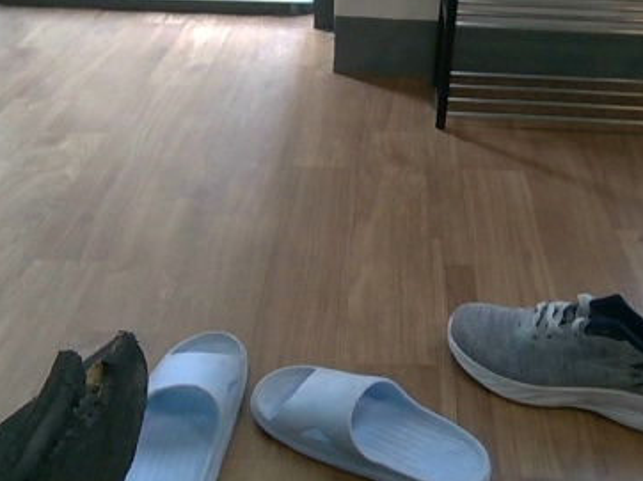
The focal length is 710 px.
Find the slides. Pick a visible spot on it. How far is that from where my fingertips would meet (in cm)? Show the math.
Where the fingertips would meet: pixel (425, 358), depth ≈ 10.2 cm
Slides: pixel (368, 435), depth ≈ 66.1 cm
Ahead = object depth − fingertip depth = 66.1 − 10.2 = 55.9 cm
Right of the fingertips ≈ -0.4 cm
Down from the fingertips ≈ 19.0 cm
Straight-line distance = √(ahead² + right² + down²) = √(55.9² + (-0.4)² + 19.0²) = 59.0 cm
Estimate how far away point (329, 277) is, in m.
0.88
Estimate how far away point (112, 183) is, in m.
1.06
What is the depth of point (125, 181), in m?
1.06
